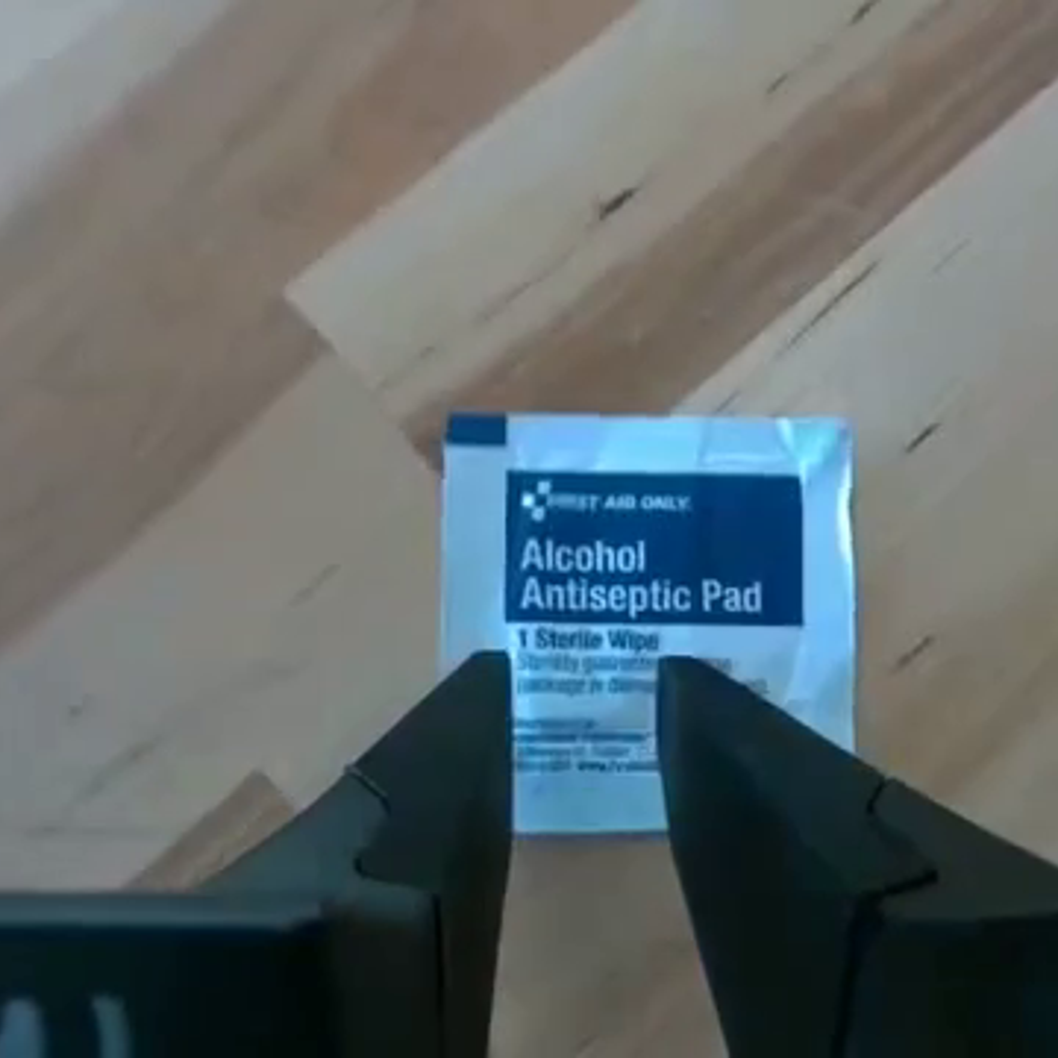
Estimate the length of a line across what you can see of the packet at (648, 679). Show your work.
Physical size: about 5.1 cm
Endpoints: (648, 418), (648, 830)
Apparent size = 830 - 418 = 412 px
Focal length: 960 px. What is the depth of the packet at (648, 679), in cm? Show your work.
Distance from the camera = focal length * physical size / apparent size = 960 * 5.1 / 412 = 11.9 cm
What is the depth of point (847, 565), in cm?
12.1
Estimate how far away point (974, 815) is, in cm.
12.3
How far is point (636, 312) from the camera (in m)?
0.125
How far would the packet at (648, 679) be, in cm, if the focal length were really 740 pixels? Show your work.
Distance from the camera = focal length * physical size / apparent size = 740 * 5.1 / 412 = 9.2 cm
